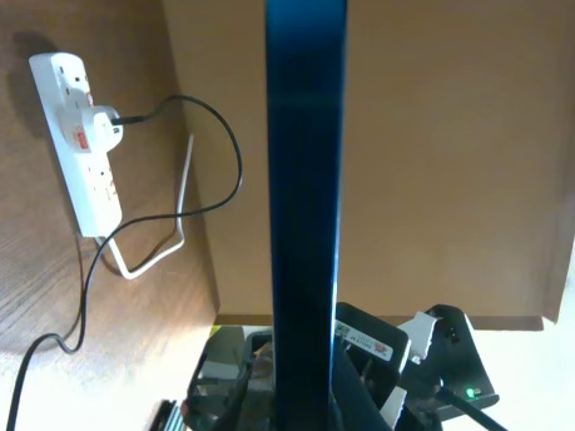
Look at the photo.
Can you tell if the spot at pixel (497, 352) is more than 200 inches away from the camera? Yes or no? no
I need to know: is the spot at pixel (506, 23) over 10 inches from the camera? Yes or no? yes
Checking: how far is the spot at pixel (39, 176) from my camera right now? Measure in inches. 17.2 inches
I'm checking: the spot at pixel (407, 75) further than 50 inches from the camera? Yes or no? no
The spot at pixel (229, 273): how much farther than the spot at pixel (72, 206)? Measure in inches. 20.8 inches
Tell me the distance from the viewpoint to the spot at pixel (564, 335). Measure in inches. 105.4 inches
